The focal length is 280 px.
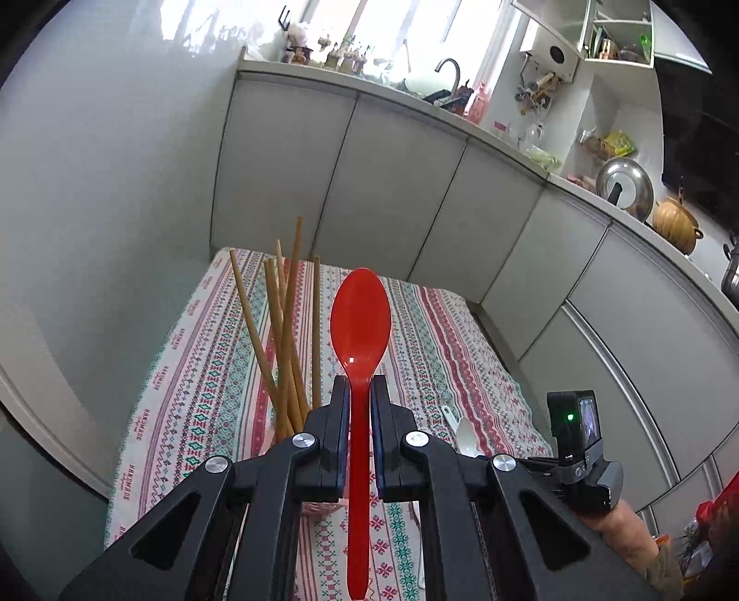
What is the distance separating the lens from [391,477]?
69mm

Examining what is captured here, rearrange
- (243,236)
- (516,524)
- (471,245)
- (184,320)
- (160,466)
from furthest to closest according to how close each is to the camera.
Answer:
(471,245) → (243,236) → (184,320) → (160,466) → (516,524)

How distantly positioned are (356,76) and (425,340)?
1.355 metres

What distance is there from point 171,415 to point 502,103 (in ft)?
6.061

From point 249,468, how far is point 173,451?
0.248 metres

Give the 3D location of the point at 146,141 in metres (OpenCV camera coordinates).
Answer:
(-0.411, -0.327, 0.350)

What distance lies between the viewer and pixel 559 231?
0.843 meters

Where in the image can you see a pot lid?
[625, 187]

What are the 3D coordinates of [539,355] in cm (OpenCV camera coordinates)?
(65.2, 15.8, 88.5)

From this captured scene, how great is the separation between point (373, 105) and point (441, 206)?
0.443 meters

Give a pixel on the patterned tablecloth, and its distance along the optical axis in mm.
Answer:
(430,333), 547 mm

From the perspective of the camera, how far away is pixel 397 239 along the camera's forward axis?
103.7 cm

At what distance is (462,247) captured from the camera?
1.082 m

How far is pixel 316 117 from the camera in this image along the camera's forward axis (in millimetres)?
731

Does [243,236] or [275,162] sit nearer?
[275,162]

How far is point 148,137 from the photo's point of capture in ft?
1.146

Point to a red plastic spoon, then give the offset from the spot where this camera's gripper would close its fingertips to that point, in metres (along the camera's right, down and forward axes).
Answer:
[360, 319], offset (0.000, -0.031, 0.010)

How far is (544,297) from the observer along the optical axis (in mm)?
901

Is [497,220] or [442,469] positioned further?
[497,220]

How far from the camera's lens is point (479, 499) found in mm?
64
